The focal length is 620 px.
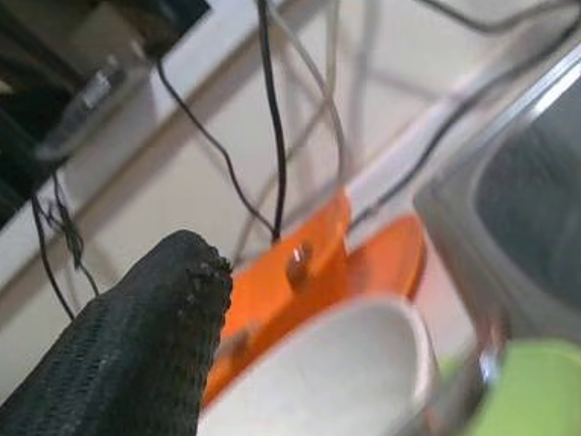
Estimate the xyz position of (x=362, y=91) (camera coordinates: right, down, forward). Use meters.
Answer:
(0.069, -0.120, 0.580)

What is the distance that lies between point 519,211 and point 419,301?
0.128 metres

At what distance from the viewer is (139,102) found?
570 mm

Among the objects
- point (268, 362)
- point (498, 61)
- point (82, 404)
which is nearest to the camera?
point (82, 404)

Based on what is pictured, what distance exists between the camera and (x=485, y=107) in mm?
549

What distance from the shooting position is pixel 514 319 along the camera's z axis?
10.07 inches

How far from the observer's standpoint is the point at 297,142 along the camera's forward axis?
59.2 cm

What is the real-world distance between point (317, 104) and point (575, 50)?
9.26 inches

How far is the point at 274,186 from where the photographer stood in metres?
0.600

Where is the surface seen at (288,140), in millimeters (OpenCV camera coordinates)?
(-1, -74, 594)

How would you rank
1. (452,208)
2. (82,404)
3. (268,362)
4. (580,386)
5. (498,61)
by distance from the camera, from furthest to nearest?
1. (498,61)
2. (452,208)
3. (268,362)
4. (580,386)
5. (82,404)

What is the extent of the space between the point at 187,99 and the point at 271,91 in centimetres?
10.7

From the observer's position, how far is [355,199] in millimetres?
591

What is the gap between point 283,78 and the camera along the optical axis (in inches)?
22.86

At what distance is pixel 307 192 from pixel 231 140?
88 millimetres

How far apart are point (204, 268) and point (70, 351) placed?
0.086 ft

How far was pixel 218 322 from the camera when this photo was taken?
0.321ft

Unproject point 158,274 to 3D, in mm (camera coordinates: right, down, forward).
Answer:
(-18, 8, 87)

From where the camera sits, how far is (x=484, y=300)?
11.56 inches

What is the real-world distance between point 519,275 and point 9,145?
0.538 m

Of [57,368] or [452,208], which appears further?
[452,208]

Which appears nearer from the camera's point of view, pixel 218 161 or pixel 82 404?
pixel 82 404

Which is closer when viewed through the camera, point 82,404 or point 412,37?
point 82,404
